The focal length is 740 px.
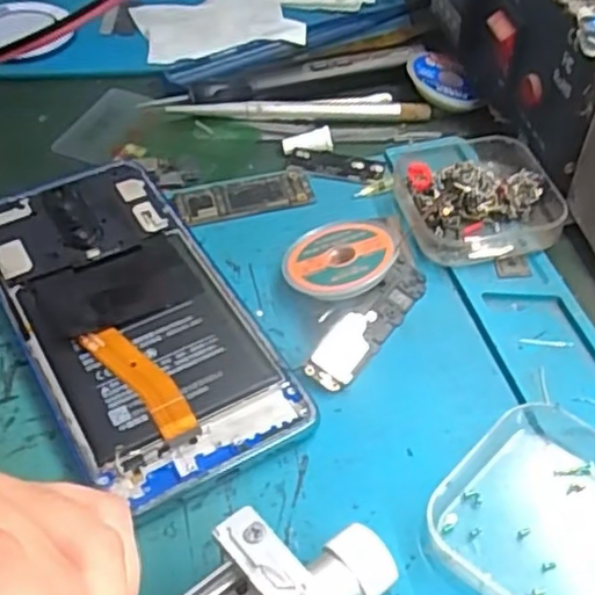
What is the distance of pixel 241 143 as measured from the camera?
36.3cm

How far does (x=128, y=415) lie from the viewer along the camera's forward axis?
0.251 metres

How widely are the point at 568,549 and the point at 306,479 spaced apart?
3.36 inches

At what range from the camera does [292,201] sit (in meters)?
0.330

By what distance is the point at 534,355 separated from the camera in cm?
27.0

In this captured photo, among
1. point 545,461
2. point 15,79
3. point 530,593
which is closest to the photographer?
point 530,593

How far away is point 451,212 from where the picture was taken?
303 millimetres

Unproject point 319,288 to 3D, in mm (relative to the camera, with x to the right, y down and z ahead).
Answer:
(9, -3, 284)

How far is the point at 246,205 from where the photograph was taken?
0.330 metres

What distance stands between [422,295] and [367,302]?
0.025 metres

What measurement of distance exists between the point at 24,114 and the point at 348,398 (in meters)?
0.233

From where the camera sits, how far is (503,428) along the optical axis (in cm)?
24.2

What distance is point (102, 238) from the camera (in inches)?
12.11

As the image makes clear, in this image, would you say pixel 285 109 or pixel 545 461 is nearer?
pixel 545 461

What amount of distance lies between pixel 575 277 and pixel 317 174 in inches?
4.85

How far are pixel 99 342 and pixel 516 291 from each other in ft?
0.519

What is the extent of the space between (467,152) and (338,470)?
0.166 meters

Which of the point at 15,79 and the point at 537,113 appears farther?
the point at 15,79

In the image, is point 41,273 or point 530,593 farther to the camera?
point 41,273

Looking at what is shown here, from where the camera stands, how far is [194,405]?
0.251 meters

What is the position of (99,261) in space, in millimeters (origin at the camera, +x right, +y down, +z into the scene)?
(-76, -13, 299)

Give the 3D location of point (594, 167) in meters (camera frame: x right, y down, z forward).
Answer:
(0.118, -0.051, 0.290)

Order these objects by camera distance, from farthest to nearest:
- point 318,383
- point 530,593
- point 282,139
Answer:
point 282,139, point 318,383, point 530,593
